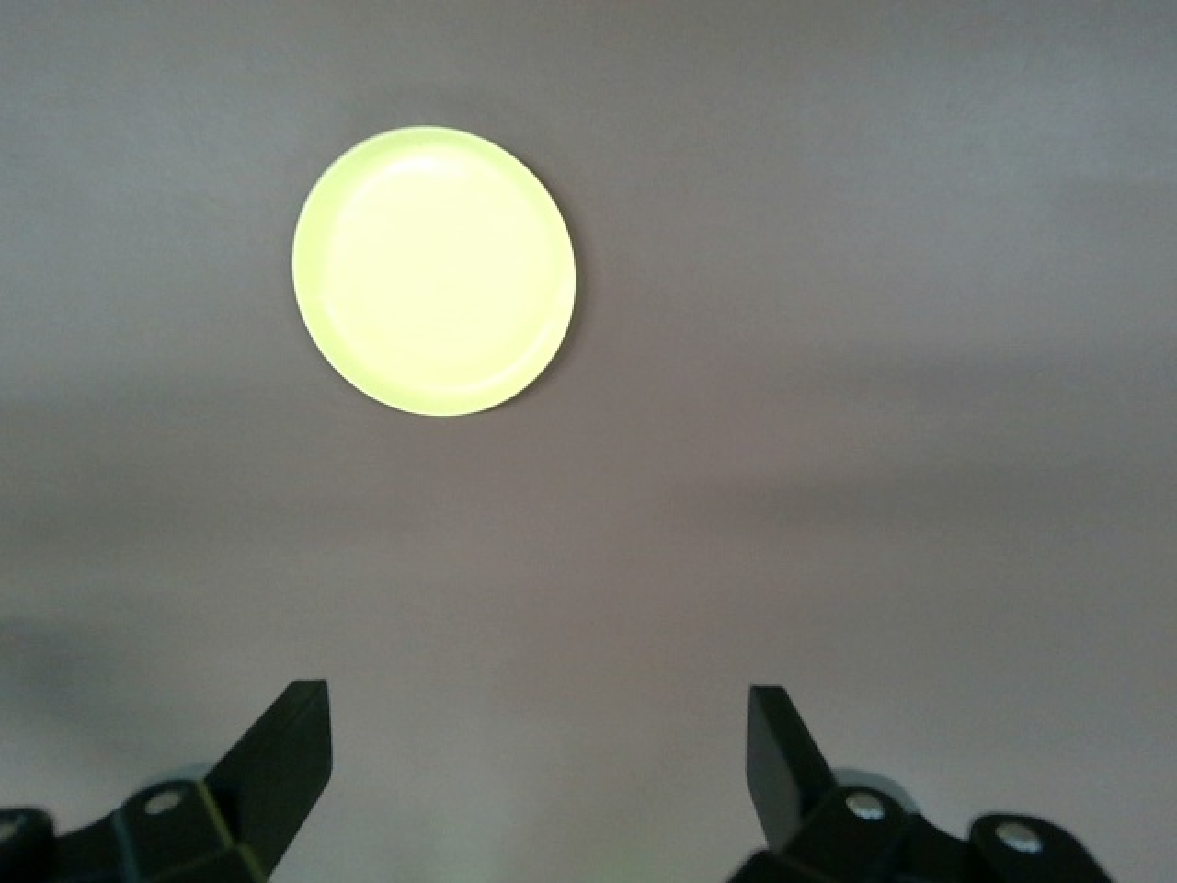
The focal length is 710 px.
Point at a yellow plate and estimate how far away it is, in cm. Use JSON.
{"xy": [433, 267], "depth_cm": 47.8}
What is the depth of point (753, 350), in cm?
49.7
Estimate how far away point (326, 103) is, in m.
0.454
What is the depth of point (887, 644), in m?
0.562
